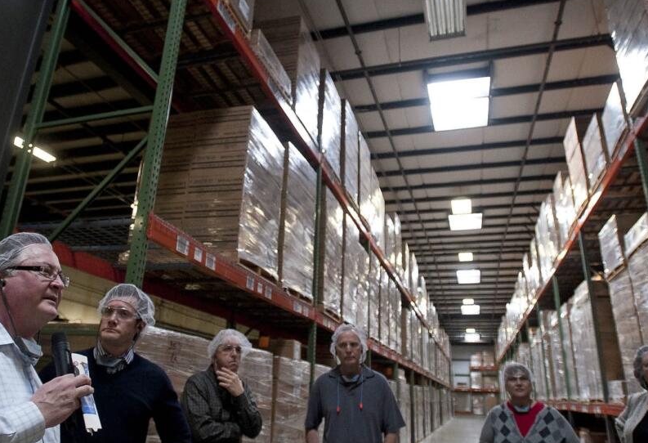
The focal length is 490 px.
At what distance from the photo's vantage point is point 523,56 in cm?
747

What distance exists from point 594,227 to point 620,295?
1844mm

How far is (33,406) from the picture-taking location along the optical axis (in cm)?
112

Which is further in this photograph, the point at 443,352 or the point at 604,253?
the point at 443,352

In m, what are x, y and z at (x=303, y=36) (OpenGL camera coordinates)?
(-0.24, 2.18, -5.68)

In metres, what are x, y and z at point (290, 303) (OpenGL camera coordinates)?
(-0.31, -0.76, -4.63)

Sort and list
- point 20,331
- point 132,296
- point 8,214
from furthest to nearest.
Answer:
1. point 8,214
2. point 132,296
3. point 20,331

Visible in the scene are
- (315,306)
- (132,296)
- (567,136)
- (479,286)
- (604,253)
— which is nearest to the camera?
(132,296)

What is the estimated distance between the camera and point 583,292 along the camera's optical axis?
313 inches

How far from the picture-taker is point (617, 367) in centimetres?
723

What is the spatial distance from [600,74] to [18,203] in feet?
27.2

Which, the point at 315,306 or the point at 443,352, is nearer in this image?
the point at 315,306

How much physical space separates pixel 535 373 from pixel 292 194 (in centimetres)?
1253

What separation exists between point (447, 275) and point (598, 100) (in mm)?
12089

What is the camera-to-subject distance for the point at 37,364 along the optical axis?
306cm

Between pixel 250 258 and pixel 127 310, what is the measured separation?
66.4 inches

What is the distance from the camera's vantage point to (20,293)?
1357 millimetres

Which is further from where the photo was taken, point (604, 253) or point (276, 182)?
point (604, 253)

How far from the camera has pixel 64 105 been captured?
6.43 metres

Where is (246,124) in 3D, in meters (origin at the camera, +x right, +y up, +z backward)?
(-0.64, 0.81, -4.04)

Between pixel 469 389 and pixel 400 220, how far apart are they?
61.3 feet

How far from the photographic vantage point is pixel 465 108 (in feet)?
26.9

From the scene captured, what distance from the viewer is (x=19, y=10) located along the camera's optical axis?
10.8 ft
